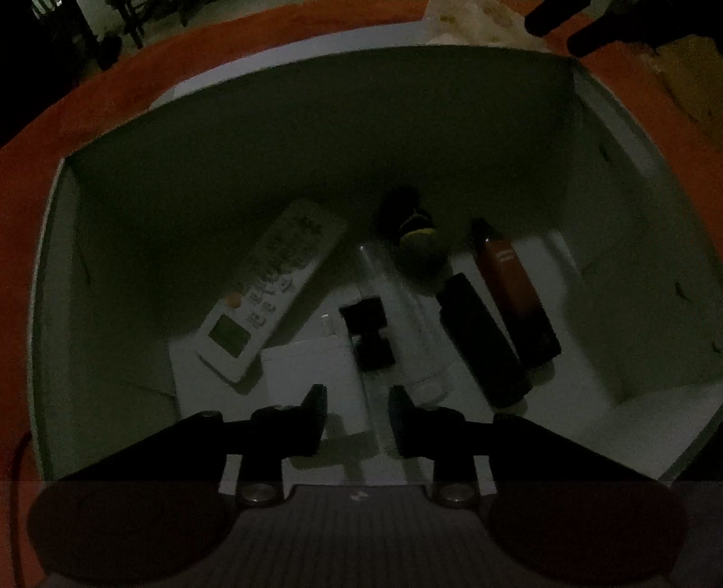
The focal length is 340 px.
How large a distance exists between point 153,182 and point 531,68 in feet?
0.81

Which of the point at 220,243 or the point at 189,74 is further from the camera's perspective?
the point at 189,74

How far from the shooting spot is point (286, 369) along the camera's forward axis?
187mm

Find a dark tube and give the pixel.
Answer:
(478, 334)

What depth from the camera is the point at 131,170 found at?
0.15m

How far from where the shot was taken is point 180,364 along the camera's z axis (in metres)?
0.21

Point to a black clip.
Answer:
[368,334]

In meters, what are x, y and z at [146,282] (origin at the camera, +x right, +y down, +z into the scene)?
(-0.156, -0.025, 0.207)

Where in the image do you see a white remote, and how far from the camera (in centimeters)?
(275, 289), 20.7 centimeters

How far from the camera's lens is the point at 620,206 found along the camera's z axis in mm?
174

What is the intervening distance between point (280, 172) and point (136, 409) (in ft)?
0.56

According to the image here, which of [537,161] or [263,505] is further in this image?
[537,161]

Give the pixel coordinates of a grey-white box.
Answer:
(633,149)

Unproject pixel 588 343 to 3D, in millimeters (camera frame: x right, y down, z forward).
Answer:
(174, 21, 218)

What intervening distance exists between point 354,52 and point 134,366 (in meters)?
0.22

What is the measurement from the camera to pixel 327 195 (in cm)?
23.4

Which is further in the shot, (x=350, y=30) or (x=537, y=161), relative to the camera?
(x=350, y=30)

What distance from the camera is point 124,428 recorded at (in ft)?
0.48

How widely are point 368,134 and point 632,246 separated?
19.5 cm

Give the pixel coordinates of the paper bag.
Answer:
(470, 17)

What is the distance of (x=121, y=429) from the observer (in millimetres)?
143

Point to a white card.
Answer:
(312,375)

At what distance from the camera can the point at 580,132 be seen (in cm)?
18.1
